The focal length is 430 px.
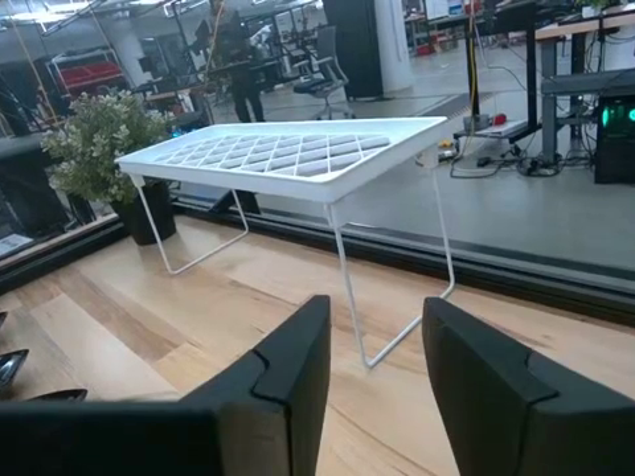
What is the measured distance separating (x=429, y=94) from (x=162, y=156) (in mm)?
3604

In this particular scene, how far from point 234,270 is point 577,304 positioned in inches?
14.22

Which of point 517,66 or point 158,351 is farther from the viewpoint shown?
point 517,66

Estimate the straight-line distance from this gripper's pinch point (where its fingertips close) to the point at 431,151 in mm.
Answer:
253

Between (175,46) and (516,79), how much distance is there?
8.456 feet

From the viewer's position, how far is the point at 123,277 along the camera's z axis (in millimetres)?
580

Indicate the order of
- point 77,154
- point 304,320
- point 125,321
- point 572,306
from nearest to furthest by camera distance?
point 304,320
point 572,306
point 125,321
point 77,154

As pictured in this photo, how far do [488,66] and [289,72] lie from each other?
1605 millimetres

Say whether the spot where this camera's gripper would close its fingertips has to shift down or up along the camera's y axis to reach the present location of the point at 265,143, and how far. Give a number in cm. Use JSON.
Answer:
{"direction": "up", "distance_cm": 11.3}

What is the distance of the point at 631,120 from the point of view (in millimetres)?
2254

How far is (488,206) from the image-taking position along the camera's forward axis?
2.41 meters

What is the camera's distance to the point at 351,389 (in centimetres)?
30.6

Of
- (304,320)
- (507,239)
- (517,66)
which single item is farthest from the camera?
(517,66)

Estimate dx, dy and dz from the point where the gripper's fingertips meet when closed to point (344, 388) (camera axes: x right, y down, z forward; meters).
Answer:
(0.004, 0.090, 0.201)

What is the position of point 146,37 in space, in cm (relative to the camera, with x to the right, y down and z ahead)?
(-118.2, -138.7, 301.5)

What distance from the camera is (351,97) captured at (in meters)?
3.76

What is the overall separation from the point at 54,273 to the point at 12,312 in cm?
10.8

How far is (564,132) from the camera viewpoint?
10.124 ft

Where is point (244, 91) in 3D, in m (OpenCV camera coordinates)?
(-0.568, -1.137, 3.368)

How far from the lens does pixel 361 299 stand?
405 millimetres

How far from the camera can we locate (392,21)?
355.3 cm

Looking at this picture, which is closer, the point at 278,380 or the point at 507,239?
the point at 278,380

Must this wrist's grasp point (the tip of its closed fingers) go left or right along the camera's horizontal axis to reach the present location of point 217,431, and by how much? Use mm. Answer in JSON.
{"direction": "left", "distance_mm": 24}

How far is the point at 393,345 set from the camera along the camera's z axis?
0.34 meters

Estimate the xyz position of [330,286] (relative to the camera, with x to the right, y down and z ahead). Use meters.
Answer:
(0.013, 0.050, 0.442)

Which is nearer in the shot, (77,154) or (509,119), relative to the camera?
(77,154)

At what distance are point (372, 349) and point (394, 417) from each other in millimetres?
70
